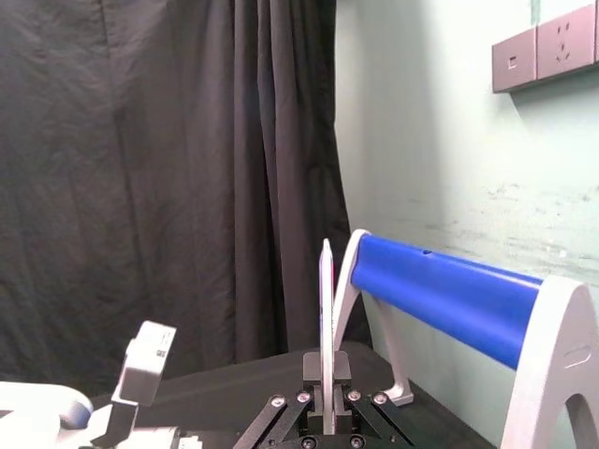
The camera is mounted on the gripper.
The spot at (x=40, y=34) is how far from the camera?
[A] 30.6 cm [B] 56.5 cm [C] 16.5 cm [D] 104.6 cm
D
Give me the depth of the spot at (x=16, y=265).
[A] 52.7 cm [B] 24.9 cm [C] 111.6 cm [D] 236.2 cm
C
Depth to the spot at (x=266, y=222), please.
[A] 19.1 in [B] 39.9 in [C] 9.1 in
B
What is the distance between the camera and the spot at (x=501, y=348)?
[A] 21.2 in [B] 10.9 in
B
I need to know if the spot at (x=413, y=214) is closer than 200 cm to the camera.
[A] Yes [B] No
A
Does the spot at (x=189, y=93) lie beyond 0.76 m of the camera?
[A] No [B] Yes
B
